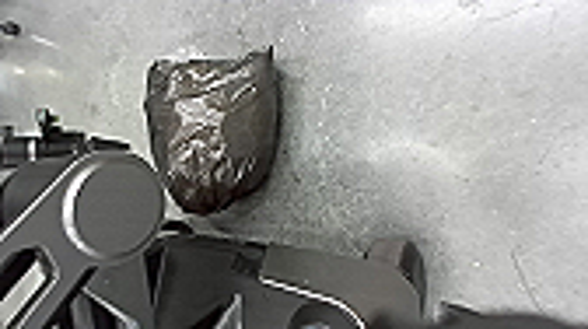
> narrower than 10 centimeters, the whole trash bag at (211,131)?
No.
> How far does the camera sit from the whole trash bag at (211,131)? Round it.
23 inches.
